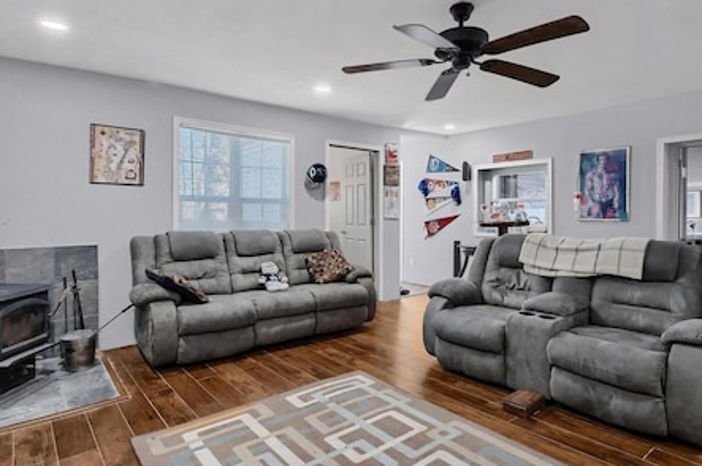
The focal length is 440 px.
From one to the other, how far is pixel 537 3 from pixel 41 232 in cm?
421

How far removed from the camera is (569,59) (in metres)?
3.50

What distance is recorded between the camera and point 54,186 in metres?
3.95

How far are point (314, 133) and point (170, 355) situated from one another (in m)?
3.09

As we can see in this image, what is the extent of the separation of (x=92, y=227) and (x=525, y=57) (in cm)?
403

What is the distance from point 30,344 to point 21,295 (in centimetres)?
37

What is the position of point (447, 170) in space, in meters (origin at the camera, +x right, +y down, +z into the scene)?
(1.60, -1.03, 7.08)

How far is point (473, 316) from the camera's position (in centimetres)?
325

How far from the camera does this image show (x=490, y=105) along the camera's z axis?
200 inches

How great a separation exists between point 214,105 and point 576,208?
4.47 metres

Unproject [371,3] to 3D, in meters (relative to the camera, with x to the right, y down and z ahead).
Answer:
(0.13, -1.42, 2.68)

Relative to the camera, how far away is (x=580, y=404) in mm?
2568

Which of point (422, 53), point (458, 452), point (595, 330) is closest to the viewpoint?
point (458, 452)

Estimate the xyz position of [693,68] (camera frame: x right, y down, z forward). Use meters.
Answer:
(3.03, -1.45, 3.66)

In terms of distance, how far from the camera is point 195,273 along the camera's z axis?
426 cm

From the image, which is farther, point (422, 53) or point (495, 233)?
point (495, 233)

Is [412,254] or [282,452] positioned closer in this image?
[282,452]

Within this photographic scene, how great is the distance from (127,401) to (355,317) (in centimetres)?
218

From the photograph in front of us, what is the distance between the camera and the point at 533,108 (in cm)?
516

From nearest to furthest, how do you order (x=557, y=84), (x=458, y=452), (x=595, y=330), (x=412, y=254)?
(x=458, y=452)
(x=595, y=330)
(x=557, y=84)
(x=412, y=254)

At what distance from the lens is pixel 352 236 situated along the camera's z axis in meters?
6.58

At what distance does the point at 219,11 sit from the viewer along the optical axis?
2848 millimetres
